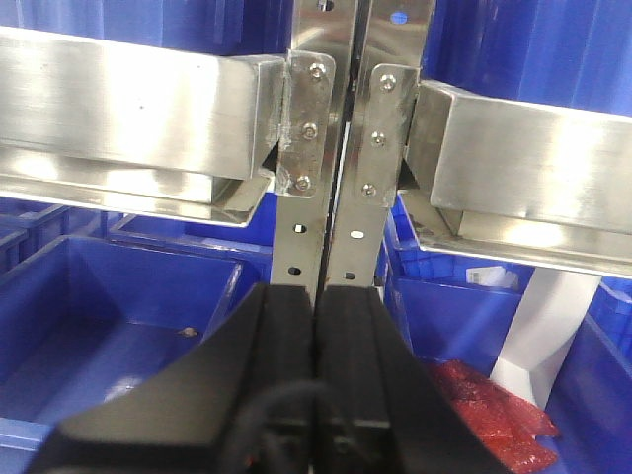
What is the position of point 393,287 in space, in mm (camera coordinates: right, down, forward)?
(178, 146, 977)

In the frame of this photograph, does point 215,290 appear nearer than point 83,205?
No

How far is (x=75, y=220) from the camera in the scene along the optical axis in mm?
1184

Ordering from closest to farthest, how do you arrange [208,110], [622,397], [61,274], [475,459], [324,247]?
1. [475,459]
2. [208,110]
3. [324,247]
4. [622,397]
5. [61,274]

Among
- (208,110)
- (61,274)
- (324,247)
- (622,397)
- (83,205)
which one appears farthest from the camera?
(61,274)

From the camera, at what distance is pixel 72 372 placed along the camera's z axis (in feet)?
2.77

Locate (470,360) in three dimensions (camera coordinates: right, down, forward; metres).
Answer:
(0.339, 0.298, 1.002)

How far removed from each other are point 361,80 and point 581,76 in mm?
162

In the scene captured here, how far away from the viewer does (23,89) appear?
271 millimetres

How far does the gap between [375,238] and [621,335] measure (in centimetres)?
85.6

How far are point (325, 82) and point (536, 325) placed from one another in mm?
756

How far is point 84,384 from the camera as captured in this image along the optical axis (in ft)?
2.68

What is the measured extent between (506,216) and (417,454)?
269 millimetres

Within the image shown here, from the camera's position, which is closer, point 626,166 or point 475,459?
point 475,459

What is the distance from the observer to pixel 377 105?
41.6 centimetres

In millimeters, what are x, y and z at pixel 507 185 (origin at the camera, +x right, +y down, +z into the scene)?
(121, -18, 293)

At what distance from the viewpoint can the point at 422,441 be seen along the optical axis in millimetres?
65

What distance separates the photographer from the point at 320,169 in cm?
41.7

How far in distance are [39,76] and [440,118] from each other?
231mm

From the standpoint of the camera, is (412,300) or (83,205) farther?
(412,300)

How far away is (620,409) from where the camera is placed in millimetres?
761

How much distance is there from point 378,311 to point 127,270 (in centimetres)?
95.1

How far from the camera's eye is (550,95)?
0.38 m
